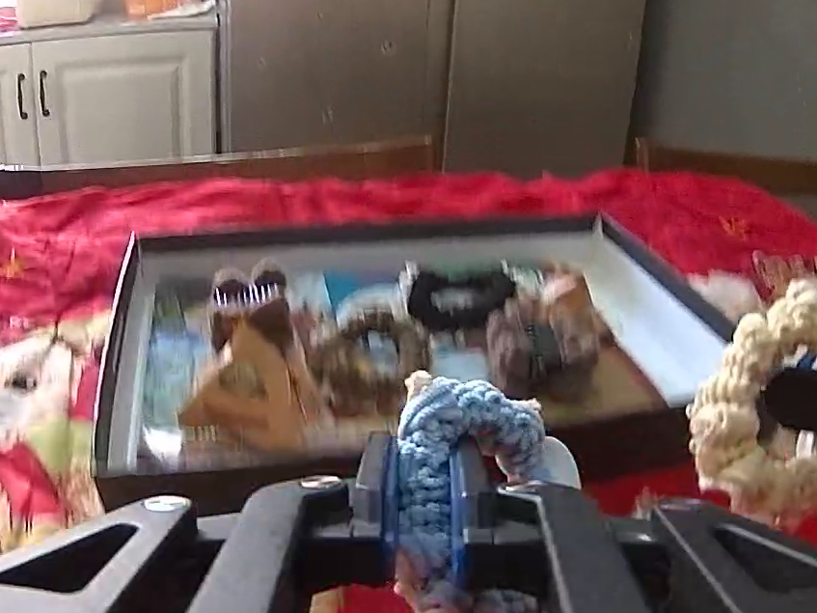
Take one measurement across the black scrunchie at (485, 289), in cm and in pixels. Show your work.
Physical size ≈ 5.7 cm
Edges: (407, 301), (509, 299)
Size in pixels = √((509 - 407)² + (301 - 299)²) = 102 px
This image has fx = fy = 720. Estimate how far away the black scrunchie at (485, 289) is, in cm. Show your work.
Distance = focal length · physical size / size in pixels = 720 · 5.7 / 102 = 40.2 cm
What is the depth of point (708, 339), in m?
0.38
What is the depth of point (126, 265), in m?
0.38
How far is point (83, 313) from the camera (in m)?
0.40
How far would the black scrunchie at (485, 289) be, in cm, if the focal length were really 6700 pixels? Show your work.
Distance = focal length · physical size / size in pixels = 6700 · 5.7 / 102 = 374.4 cm
